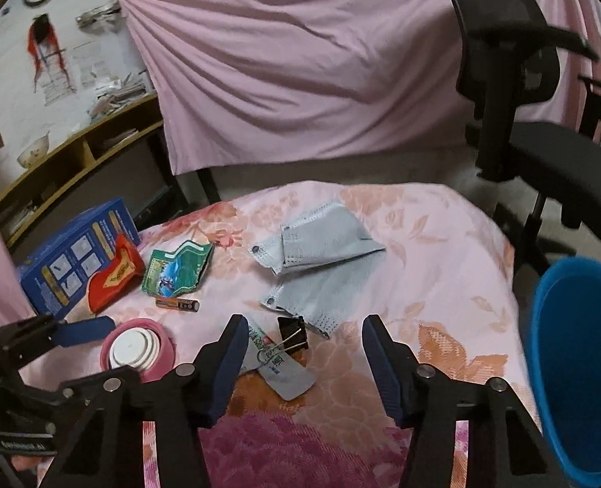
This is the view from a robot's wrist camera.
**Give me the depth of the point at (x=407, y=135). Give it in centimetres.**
81.8 centimetres

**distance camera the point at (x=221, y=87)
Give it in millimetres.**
868 millimetres

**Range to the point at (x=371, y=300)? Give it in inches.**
6.6 inches

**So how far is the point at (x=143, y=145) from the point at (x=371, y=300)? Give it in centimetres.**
153.1 centimetres

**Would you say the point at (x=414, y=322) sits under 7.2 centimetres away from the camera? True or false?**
False

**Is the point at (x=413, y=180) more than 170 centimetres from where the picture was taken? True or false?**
False

